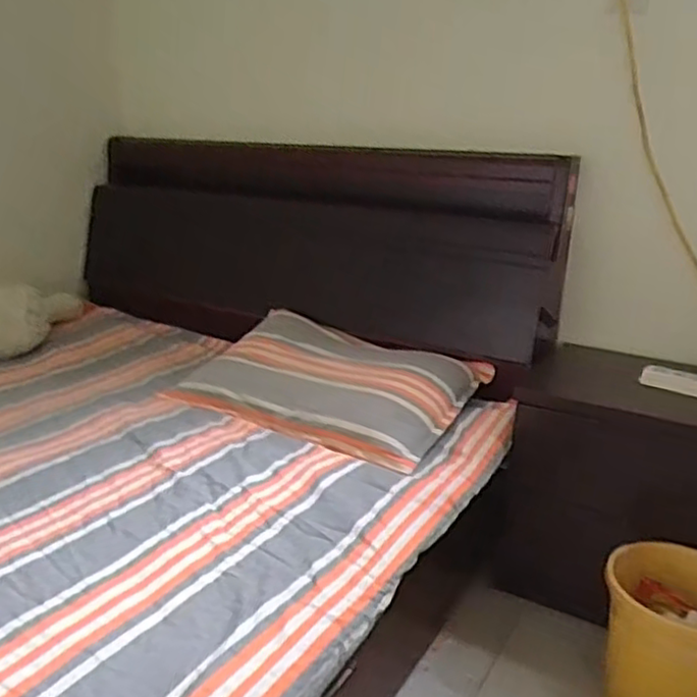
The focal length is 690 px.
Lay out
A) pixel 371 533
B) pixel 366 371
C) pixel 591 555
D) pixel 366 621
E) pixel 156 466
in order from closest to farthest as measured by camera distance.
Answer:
pixel 366 621 < pixel 371 533 < pixel 156 466 < pixel 591 555 < pixel 366 371

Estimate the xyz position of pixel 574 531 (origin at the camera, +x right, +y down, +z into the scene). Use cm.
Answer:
(48.3, 39.2, 147.1)

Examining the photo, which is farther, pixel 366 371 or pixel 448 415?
pixel 366 371

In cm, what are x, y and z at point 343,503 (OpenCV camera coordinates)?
(-0.8, 26.8, 118.6)

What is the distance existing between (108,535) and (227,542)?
18.0 cm

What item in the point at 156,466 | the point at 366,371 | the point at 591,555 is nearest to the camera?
the point at 156,466

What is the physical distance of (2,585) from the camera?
91.7 centimetres

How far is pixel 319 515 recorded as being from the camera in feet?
3.794

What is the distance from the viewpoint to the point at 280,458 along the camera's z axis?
1310 mm

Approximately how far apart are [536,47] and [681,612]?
4.230ft

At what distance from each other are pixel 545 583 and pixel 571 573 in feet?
0.214

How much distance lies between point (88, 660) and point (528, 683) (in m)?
0.888

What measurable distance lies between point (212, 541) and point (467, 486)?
490mm

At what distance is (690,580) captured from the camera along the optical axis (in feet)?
4.084

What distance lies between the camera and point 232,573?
3.209 ft

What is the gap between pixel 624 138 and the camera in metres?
1.514

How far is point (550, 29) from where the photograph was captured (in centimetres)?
163.9

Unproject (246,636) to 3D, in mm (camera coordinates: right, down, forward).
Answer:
(-128, 361, 861)

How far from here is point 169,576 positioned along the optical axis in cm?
95.5

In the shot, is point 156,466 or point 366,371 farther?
point 366,371

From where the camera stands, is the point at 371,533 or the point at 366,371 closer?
the point at 371,533

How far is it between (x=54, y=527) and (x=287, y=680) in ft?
1.519

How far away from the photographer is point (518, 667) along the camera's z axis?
137.2 cm
